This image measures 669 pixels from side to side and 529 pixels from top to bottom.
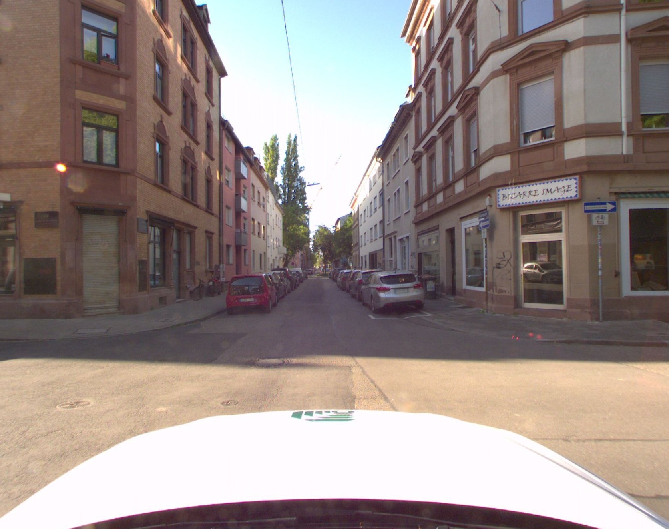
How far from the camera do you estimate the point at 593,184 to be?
10656 mm

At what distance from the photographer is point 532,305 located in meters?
11.9

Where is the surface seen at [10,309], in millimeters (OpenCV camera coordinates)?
(-10015, 1361, 11512)

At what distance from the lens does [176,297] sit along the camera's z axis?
16.6 metres

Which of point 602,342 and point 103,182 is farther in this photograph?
point 103,182

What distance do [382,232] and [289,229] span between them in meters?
45.8

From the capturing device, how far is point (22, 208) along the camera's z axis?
11.6m

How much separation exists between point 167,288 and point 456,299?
472 inches

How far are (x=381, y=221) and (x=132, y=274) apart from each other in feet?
83.5

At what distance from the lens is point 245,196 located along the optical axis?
113 ft

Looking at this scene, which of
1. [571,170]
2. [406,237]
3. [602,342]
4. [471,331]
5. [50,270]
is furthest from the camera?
[406,237]

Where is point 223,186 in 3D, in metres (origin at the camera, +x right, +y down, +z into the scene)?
(-7.41, -5.06, 25.29)

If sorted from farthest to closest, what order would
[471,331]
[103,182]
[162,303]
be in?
1. [162,303]
2. [103,182]
3. [471,331]

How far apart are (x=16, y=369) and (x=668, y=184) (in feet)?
49.6

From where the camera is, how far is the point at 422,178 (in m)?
21.0

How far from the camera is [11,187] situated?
459 inches

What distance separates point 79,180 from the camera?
38.8ft

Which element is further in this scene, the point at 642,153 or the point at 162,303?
the point at 162,303

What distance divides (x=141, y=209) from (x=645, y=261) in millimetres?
16166

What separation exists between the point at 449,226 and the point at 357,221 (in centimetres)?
3921

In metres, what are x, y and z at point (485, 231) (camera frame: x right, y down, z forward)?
(4.78, -1.05, 12.58)

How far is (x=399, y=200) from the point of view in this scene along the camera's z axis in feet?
91.3

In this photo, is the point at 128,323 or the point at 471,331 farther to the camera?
the point at 128,323
